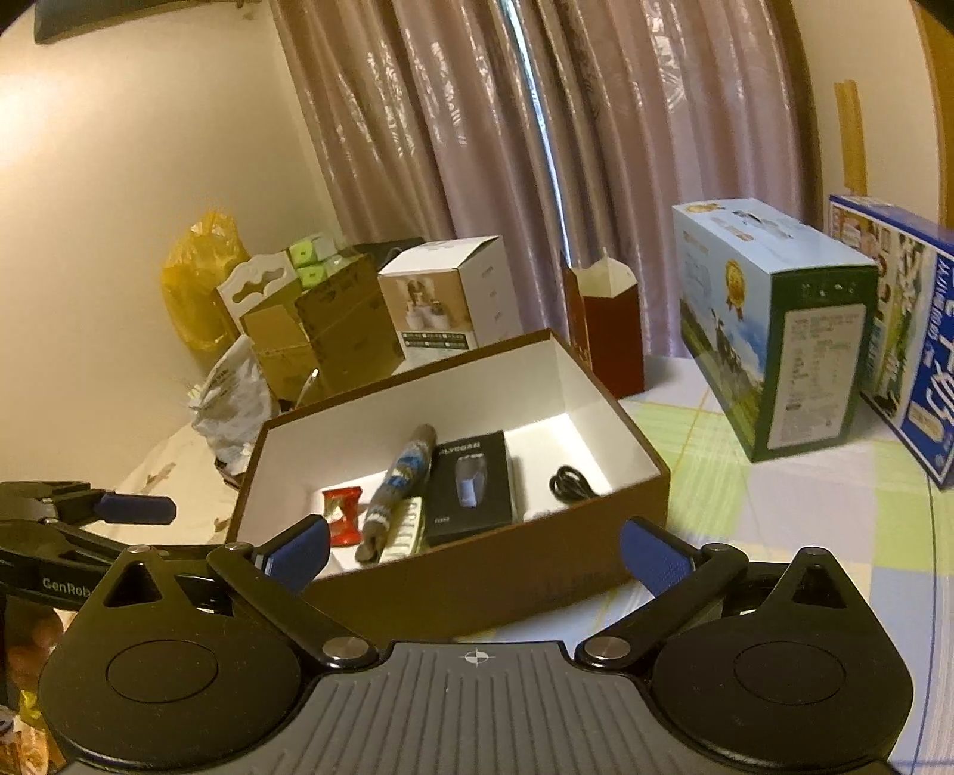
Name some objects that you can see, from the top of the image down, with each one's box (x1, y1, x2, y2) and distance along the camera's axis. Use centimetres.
1. green milk carton box: [674, 199, 878, 461], 29.7 cm
2. yellow plastic bag: [160, 211, 250, 352], 125.2 cm
3. white cardboard box: [379, 237, 522, 366], 55.6 cm
4. brown cardboard box: [242, 256, 402, 404], 126.5 cm
5. brown cardboard box: [563, 257, 645, 399], 45.8 cm
6. brown open box: [228, 331, 670, 646], 50.8 cm
7. white plastic bag: [190, 334, 278, 475], 112.3 cm
8. black product box: [424, 431, 515, 547], 40.8 cm
9. black coiled cable: [549, 465, 598, 505], 41.7 cm
10. red snack packet: [322, 486, 362, 547], 46.1 cm

